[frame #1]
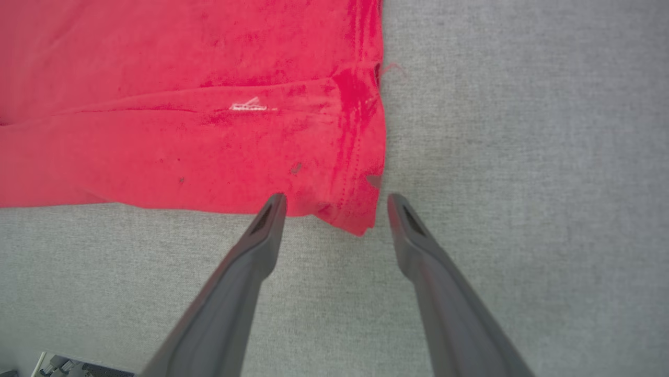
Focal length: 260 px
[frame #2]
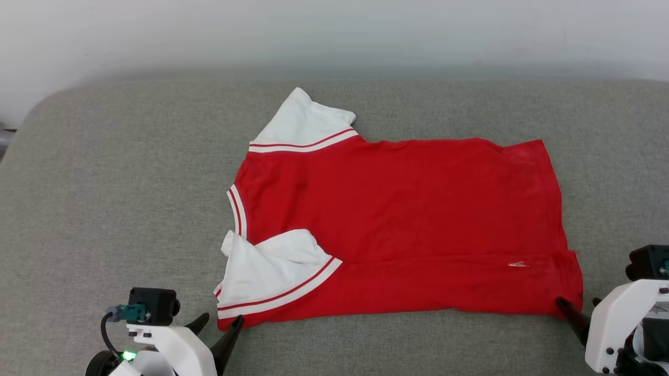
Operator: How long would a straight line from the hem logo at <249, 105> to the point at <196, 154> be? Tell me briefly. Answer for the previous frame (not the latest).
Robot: Just about 4.3 centimetres.
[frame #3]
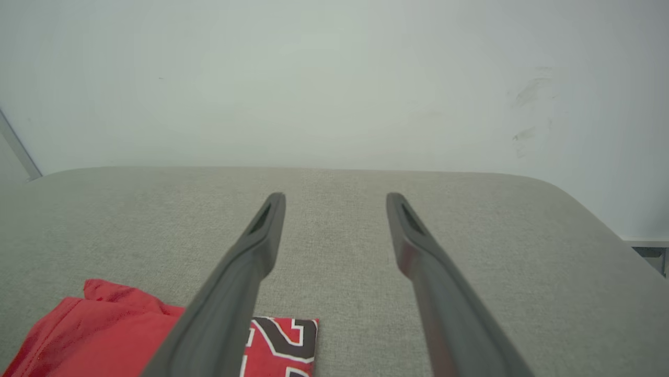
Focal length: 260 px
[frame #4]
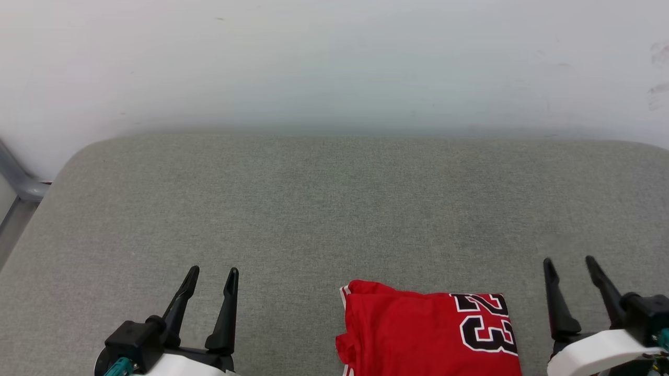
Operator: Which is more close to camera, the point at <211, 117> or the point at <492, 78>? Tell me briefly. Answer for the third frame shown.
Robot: That would be the point at <492, 78>.
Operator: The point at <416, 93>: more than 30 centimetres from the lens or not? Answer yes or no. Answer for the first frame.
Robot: No
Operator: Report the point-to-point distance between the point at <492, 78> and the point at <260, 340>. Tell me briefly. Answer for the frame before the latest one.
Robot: It's about 60.9 centimetres.
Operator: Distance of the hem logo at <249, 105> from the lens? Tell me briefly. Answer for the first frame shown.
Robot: The camera is 14.7 centimetres from the hem logo at <249, 105>.
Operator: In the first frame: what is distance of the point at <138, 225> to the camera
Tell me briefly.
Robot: Somewhere near 16.3 centimetres.
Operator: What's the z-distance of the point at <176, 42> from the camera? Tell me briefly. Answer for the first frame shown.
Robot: About 16.2 centimetres from the camera.
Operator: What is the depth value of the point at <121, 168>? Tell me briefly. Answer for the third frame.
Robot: 55.0 centimetres or so.
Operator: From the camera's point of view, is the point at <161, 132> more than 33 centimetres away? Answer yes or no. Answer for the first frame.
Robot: No
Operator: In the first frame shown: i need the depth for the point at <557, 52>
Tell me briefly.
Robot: It's roughly 13.5 centimetres from the lens.
